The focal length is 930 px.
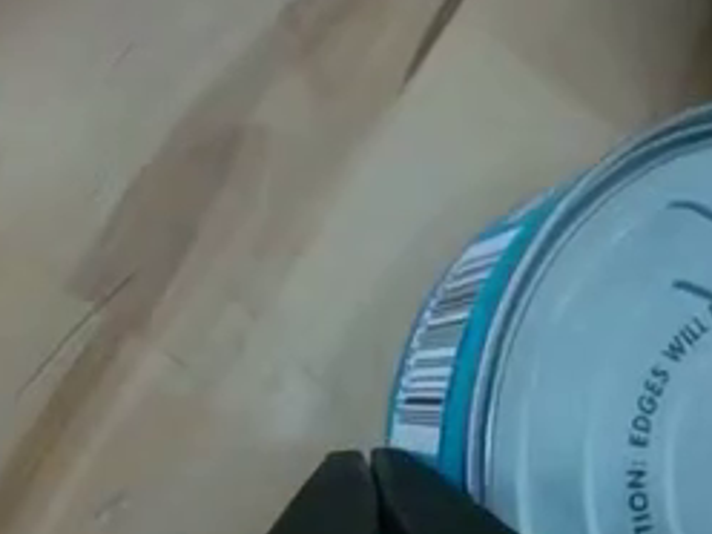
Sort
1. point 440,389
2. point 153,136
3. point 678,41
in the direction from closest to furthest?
point 440,389 < point 153,136 < point 678,41

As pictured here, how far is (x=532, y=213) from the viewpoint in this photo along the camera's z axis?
0.107 m

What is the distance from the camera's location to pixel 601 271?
0.101 metres

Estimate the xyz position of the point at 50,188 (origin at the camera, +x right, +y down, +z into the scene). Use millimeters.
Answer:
(-39, -10, 117)

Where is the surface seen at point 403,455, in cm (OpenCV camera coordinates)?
(0.5, 2.1, 10.4)

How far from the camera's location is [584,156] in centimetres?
13.9

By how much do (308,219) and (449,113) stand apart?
26 millimetres

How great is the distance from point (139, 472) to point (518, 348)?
5.0 cm

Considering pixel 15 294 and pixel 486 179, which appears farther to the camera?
pixel 486 179

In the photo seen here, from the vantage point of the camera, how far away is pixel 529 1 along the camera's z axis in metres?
0.140

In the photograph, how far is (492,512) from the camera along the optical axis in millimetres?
88

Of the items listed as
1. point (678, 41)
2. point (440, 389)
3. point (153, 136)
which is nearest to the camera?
point (440, 389)

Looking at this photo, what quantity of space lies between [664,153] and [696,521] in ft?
0.131

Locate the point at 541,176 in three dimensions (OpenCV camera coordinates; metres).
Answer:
(0.026, -0.013, 0.136)

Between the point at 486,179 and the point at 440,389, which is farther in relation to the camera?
the point at 486,179

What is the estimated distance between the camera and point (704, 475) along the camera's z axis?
102 millimetres

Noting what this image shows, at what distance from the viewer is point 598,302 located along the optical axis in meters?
0.100

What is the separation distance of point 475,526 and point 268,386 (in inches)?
1.74

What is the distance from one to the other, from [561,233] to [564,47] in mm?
51

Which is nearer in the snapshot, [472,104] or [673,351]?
[673,351]

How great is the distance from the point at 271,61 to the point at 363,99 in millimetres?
14

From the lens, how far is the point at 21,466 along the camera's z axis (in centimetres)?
11.0

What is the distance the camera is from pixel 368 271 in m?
0.127
